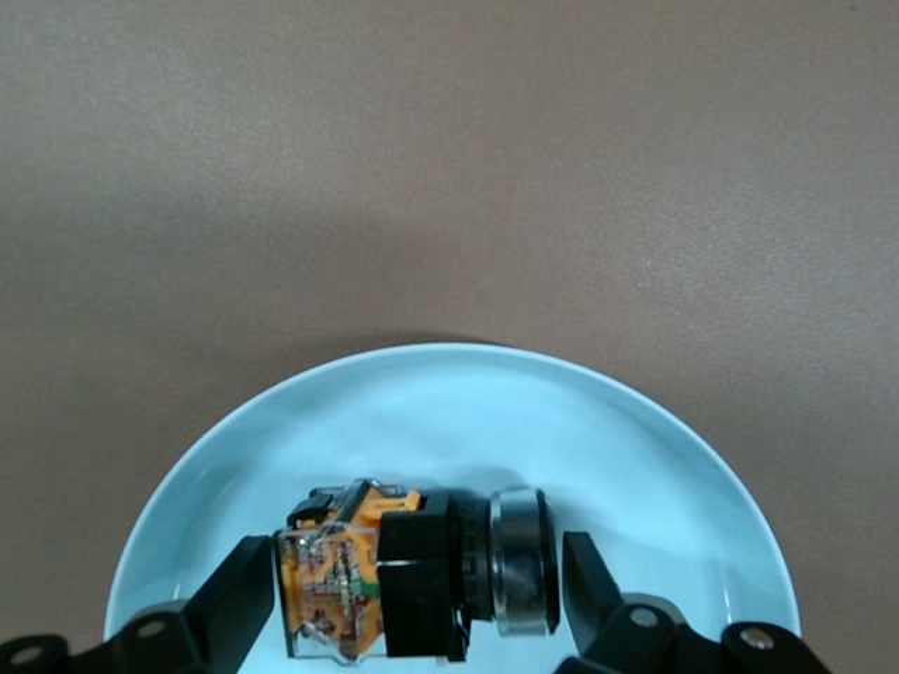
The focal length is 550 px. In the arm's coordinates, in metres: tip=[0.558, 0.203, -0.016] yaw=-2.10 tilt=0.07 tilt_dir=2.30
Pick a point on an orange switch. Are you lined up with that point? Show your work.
Orange switch: pixel (408, 583)
Spot straight below the gripper: (419, 548)
Gap right in the picture ≈ 0.001 m
Gap up in the picture ≈ 0.011 m, ignoring height (the point only appears below the landing spot because of the viewpoint)
Picture right, in the arm's axes = (cos(yaw), sin(yaw)) = (cos(-2.10), sin(-2.10)) = (-0.505, -0.863)
Picture up, in the arm's axes = (-sin(yaw), cos(yaw)) = (0.863, -0.505)
Move = gap right × picture right + gap up × picture up = 0.001 × (-0.505, -0.863) + 0.011 × (0.863, -0.505) = (0.009, -0.006) m
New position = tip + move = (0.558, 0.203) + (0.009, -0.006) = (0.567, 0.197) m
Length of the move = √(0.009² + (-0.006)²) = 0.011 m
Lined up (within 0.02 m)? 0.011 < 0.02, so yes
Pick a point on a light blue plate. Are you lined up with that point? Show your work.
Light blue plate: pixel (464, 407)
Spot straight below the gripper: (419, 548)
Gap right in the picture ≈ 0.015 m
Gap up in the picture ≈ 0.046 m
Picture right, in the arm's axes = (cos(yaw), sin(yaw)) = (cos(-2.10), sin(-2.10)) = (-0.505, -0.863)
Picture up, in the arm's axes = (-sin(yaw), cos(yaw)) = (0.863, -0.505)
Move = gap right × picture right + gap up × picture up = 0.015 × (-0.505, -0.863) + 0.046 × (0.863, -0.505) = (0.032, -0.036) m
New position = tip + move = (0.558, 0.203) + (0.032, -0.036) = (0.590, 0.167) m
Length of the move = √(0.032² + (-0.036)²) = 0.048 m
Lined up (within 0.02 m)? 0.048 ≥ 0.02, so no
